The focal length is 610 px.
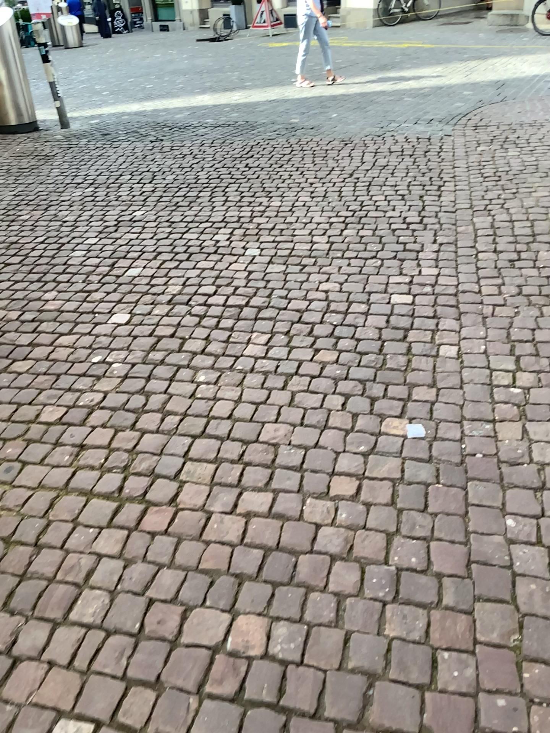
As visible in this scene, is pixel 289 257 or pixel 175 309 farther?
pixel 289 257

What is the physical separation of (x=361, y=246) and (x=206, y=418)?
174 centimetres

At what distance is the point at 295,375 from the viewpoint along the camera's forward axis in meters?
2.54

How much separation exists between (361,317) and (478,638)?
1656 mm

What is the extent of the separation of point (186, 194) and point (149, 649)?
12.4ft

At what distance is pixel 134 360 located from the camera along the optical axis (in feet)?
8.94

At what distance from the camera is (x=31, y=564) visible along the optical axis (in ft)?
5.94

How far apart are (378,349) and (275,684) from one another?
153 centimetres

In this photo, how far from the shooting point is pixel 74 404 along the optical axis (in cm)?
249

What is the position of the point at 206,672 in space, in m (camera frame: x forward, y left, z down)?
(1.48, 0.16, 0.76)

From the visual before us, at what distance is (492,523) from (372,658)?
562mm

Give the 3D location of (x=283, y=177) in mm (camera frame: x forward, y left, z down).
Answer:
(4980, -80, -1476)

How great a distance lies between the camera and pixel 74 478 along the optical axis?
2113 mm

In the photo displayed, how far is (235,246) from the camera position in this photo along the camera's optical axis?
3.75 meters

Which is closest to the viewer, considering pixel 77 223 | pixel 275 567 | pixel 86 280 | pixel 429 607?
pixel 429 607

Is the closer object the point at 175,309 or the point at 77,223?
the point at 175,309

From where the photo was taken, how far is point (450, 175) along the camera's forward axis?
470 centimetres

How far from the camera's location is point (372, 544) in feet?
5.81

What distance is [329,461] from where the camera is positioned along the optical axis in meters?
2.09

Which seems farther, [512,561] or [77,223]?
[77,223]

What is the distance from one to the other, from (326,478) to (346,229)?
2.23m

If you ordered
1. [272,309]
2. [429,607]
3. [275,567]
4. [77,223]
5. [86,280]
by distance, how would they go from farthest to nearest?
1. [77,223]
2. [86,280]
3. [272,309]
4. [275,567]
5. [429,607]

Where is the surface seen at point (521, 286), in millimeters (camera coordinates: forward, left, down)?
(2996, -1214, -354)
